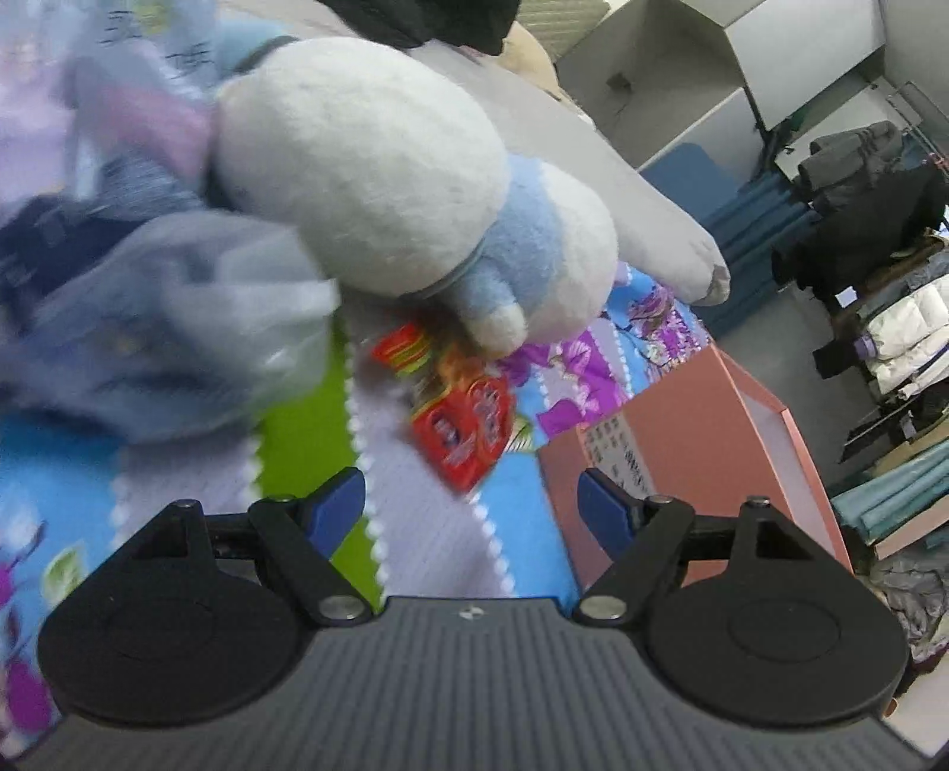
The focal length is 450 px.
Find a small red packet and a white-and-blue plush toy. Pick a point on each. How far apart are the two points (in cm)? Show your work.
Small red packet: pixel (462, 416), depth ≈ 20.3 cm
White-and-blue plush toy: pixel (344, 140), depth ≈ 12.7 cm
Gap in the image plane ≈ 10.2 cm
Depth gap = 20.3 - 12.7 = 7.6 cm
Distance = √(gap in the image plane² + depth gap²) = √(10.2² + 7.6²) = 12.7 cm
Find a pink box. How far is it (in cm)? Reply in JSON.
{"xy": [706, 437], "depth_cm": 18.5}
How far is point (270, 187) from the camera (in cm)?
13.1
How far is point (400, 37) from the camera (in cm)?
35.2
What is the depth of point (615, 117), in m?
1.798
